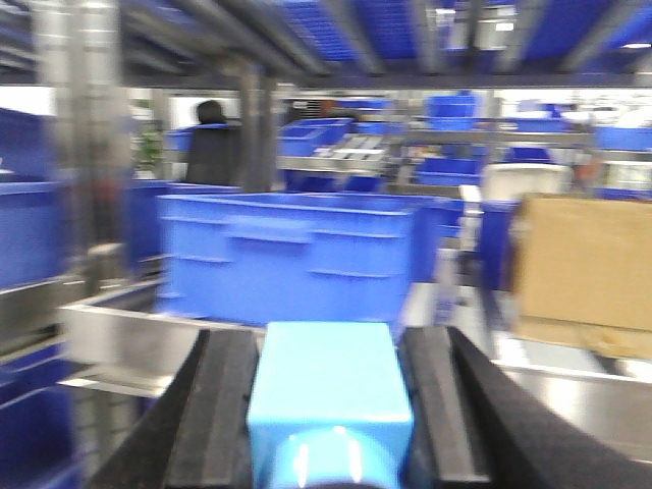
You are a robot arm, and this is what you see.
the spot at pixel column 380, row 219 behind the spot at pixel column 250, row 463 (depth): 51.1 cm
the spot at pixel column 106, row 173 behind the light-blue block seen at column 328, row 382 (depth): 60.9 cm
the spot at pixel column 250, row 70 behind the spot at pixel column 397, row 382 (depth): 100.8 cm
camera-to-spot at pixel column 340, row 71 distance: 112.9 cm
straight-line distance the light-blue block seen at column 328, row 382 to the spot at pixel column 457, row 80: 110.6 cm
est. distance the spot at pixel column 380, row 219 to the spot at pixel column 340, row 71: 63.6 cm
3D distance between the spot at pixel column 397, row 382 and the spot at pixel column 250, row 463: 3.1 cm
